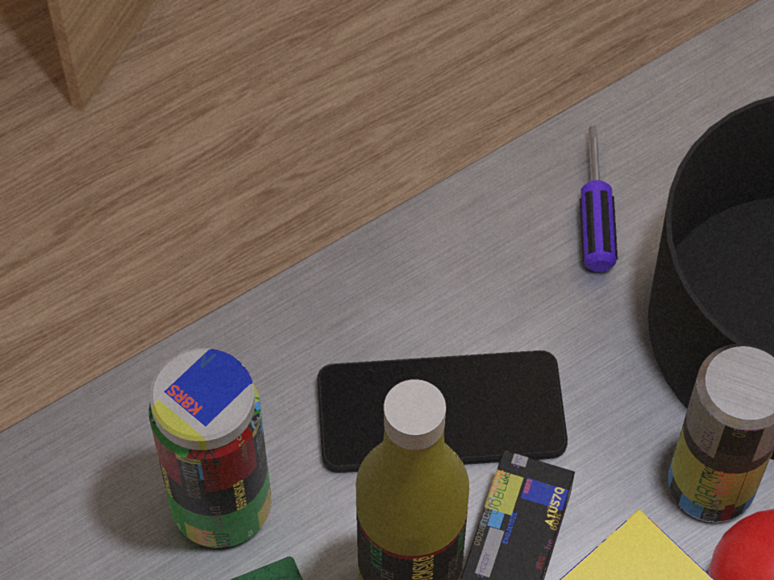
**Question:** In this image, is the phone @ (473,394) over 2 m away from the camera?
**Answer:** No

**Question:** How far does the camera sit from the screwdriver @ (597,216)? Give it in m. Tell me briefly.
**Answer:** From where the picture was taken, the screwdriver @ (597,216) is about 1.26 m away.

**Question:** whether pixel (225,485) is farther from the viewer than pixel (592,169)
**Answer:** No

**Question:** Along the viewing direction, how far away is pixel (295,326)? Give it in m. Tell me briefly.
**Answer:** In camera coordinates, pixel (295,326) has a depth of 1.24 m.

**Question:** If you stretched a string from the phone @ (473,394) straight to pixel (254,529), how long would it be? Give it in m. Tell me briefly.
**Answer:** A straight line from the phone @ (473,394) to pixel (254,529) would be 0.16 m long.

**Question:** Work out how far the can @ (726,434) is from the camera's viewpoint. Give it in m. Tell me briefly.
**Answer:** From the viewpoint of this photo, the can @ (726,434) is 1.07 m away.

